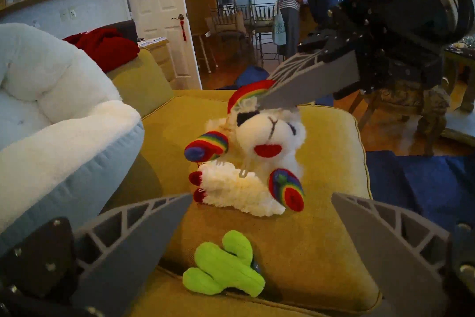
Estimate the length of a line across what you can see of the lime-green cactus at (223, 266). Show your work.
True size: about 7.4 cm
Opposite edges: (223, 290), (225, 234)
Size in pixels = sqrt((225 - 223)^2 + (290 - 234)^2) = 56 px
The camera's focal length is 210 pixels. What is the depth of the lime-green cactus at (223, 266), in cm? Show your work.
Depth = focal length * true size / size in pixels = 210 * 7.4 / 56 = 27.8 cm
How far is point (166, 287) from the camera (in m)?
0.268
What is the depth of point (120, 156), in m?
0.299
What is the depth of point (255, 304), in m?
0.255
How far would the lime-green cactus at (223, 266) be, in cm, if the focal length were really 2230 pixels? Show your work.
Depth = focal length * true size / size in pixels = 2230 * 7.4 / 56 = 294.7 cm
